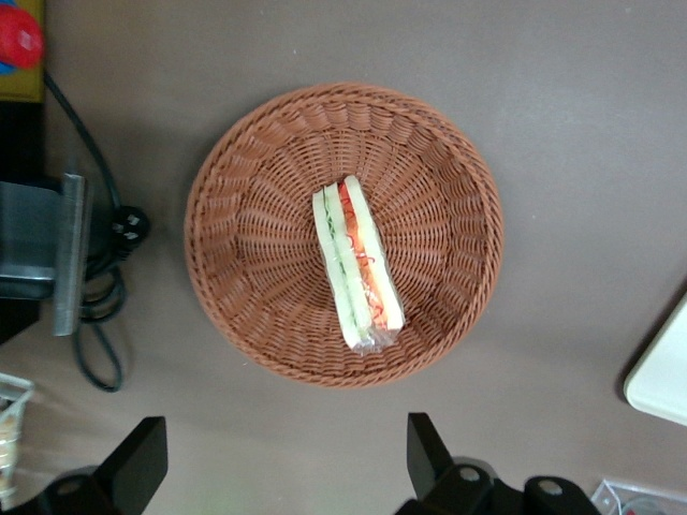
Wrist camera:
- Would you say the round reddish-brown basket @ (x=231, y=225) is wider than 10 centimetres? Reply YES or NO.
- YES
